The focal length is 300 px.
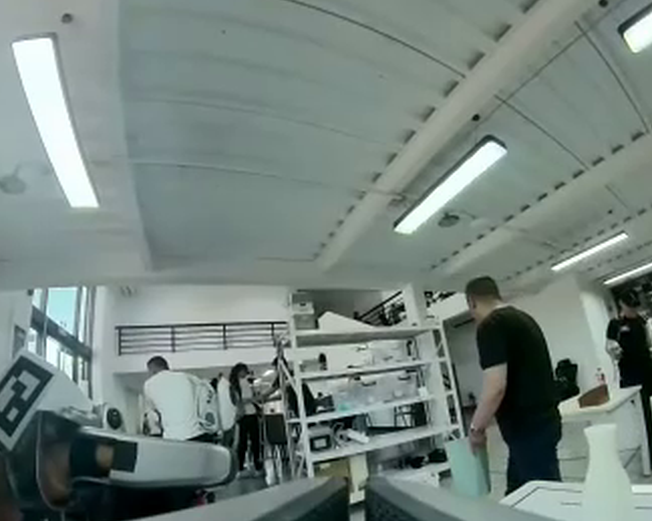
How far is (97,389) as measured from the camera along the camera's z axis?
224.22 inches

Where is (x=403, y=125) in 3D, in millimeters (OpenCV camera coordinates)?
(532, -984, 2136)

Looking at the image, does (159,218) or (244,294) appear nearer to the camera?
(159,218)

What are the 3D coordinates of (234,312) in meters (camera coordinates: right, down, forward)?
(-2.298, 1.242, 7.407)

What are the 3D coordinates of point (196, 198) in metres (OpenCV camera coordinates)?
(-1.084, -0.548, 2.539)

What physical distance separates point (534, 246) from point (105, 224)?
5.310 m

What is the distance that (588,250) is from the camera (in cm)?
340.9

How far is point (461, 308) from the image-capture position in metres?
4.944

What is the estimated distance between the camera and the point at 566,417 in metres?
1.461

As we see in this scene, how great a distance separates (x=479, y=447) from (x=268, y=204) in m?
2.460

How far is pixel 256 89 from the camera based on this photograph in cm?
176.9

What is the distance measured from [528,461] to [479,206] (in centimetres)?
275.2

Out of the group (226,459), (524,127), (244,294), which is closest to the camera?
(226,459)

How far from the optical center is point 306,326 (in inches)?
124.34

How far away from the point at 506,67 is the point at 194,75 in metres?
1.732

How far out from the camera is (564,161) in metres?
2.465

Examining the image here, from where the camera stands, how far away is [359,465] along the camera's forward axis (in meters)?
2.466

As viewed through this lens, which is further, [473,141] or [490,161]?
[473,141]

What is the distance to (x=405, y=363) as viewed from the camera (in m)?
3.217

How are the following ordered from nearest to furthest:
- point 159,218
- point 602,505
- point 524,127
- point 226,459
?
1. point 226,459
2. point 602,505
3. point 524,127
4. point 159,218

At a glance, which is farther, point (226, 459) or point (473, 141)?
point (473, 141)

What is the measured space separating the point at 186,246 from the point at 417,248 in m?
2.750

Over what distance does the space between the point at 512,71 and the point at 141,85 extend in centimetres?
208.0
